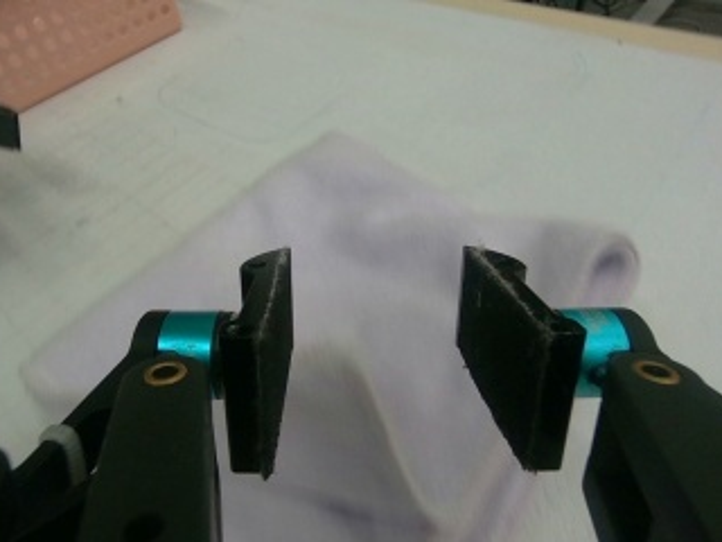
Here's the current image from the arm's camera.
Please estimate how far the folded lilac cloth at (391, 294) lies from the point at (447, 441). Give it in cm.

around 7.2 centimetres

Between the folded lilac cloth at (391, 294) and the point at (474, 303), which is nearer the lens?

the point at (474, 303)

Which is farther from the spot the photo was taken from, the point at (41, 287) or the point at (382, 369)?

the point at (41, 287)

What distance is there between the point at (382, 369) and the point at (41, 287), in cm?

around 19.3 centimetres

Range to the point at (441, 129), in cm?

around 31.4 centimetres

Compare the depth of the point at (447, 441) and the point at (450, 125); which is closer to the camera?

the point at (447, 441)

